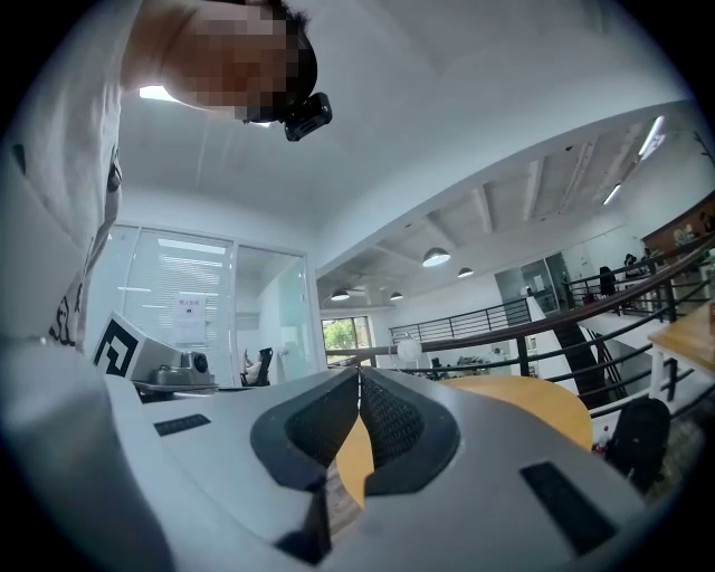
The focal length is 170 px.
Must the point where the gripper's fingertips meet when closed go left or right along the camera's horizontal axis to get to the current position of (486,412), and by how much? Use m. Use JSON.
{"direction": "right", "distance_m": 0.054}

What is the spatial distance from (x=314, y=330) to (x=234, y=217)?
71.49 inches

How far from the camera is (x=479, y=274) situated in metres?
4.955

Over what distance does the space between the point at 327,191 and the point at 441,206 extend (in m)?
1.892

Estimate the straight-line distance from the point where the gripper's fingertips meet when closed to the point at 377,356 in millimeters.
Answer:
1885

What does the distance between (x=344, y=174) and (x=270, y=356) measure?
3.363 metres

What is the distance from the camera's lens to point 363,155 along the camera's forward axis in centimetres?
202.8

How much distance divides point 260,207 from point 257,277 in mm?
1081

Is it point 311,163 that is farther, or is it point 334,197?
point 334,197

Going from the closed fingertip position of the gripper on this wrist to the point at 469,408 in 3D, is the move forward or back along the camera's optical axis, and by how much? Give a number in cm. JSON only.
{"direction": "back", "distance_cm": 5.7}

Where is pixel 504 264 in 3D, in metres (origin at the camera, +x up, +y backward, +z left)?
(0.657, -4.434, -4.695)

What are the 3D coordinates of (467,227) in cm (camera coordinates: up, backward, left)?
(170.5, -439.0, -324.8)

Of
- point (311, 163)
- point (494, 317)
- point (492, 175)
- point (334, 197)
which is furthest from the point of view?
point (494, 317)

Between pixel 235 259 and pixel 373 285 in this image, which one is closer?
pixel 235 259

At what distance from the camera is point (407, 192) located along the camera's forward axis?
154.6cm

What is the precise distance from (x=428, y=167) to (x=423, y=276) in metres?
4.922

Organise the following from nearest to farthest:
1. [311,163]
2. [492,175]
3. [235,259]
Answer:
[492,175] < [235,259] < [311,163]

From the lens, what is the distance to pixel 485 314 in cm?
479.3

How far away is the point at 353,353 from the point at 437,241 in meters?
4.407

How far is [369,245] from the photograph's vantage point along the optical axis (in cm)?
202.9

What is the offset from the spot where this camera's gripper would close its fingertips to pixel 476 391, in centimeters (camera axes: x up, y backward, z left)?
(-52.4, -60.8, -64.5)

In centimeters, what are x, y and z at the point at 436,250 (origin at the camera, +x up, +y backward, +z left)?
(61.1, -286.8, -140.8)

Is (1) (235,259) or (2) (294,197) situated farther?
(2) (294,197)

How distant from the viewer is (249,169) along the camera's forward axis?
1.905 m

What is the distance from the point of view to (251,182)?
2060 mm

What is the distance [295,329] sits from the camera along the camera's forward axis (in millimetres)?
2404

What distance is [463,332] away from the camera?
5.146m
